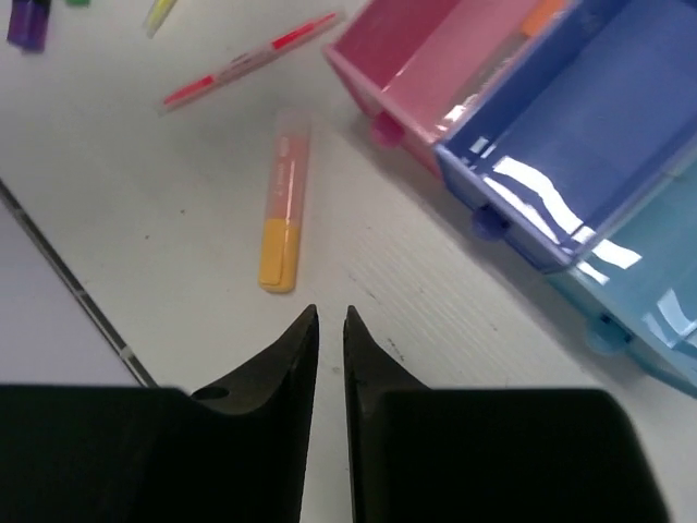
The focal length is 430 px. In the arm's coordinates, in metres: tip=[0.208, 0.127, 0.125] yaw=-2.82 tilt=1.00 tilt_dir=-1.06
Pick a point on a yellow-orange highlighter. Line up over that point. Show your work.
Yellow-orange highlighter: at (283, 202)
Where the gripper would land: (389, 311)
Error right in the image ≈ -0.065 m
Error up in the image ≈ 0.068 m
Image right, in the arm's axes = (cos(yaw), sin(yaw)) = (cos(-2.82), sin(-2.82)) = (-0.949, -0.316)
Image up, in the arm's axes = (-sin(yaw), cos(yaw)) = (0.316, -0.949)
Move = error right × image right + error up × image up = -0.065 × (-0.949, -0.316) + 0.068 × (0.316, -0.949) = (0.083, -0.044) m
Goal = tip + move = (0.208, 0.127) + (0.083, -0.044) = (0.291, 0.083) m
Distance to move = √(0.083² + (-0.044)²) = 0.094 m
Lined up already (within 0.02 m)? 0.094 ≥ 0.02, so no
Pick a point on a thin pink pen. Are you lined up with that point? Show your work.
Thin pink pen: at (251, 60)
Where the gripper would land: (389, 311)
Error right in the image ≈ -0.095 m
Error up in the image ≈ 0.170 m
Image right, in the arm's axes = (cos(yaw), sin(yaw)) = (cos(-2.82), sin(-2.82)) = (-0.949, -0.316)
Image up, in the arm's axes = (-sin(yaw), cos(yaw)) = (0.316, -0.949)
Move = error right × image right + error up × image up = -0.095 × (-0.949, -0.316) + 0.170 × (0.316, -0.949) = (0.144, -0.131) m
Goal = tip + move = (0.208, 0.127) + (0.144, -0.131) = (0.352, -0.004) m
Distance to move = √(0.144² + (-0.131)²) = 0.195 m
Lined up (within 0.02 m)? 0.195 ≥ 0.02, so no
